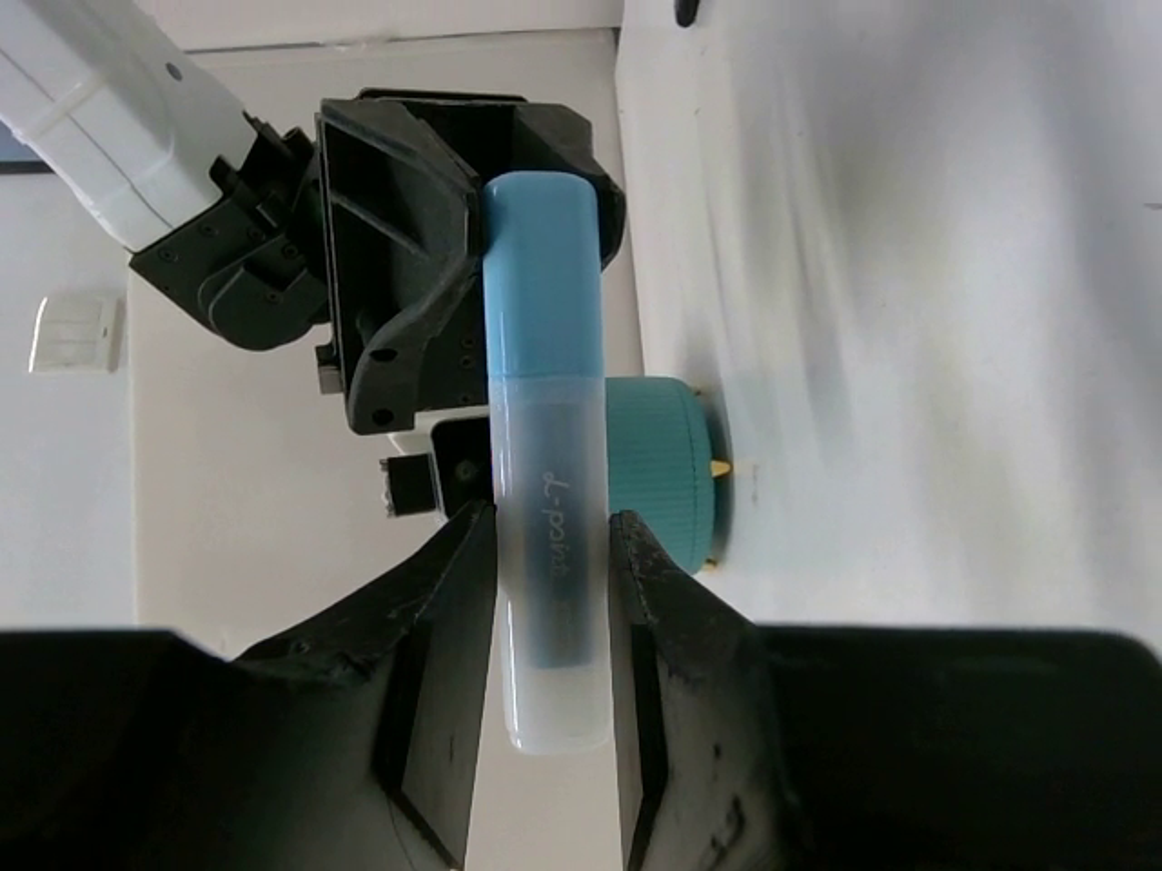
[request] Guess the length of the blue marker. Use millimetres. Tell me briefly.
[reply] 113 mm or so.
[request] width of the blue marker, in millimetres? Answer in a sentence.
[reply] It's about 22 mm across.
